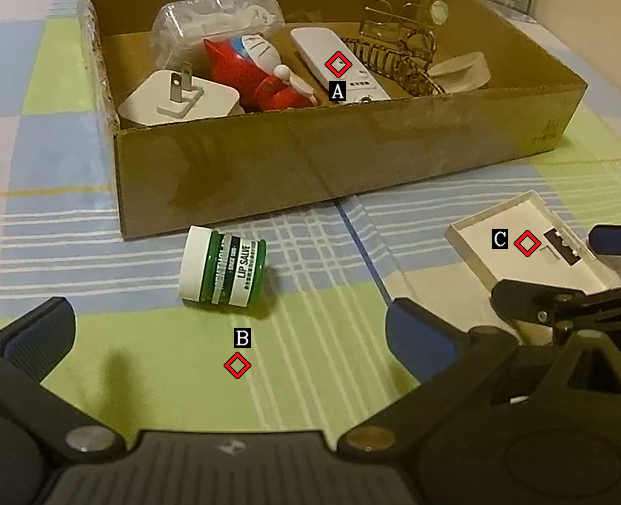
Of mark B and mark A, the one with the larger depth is mark A.
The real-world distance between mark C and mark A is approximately 18 cm.
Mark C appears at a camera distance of 27 cm.
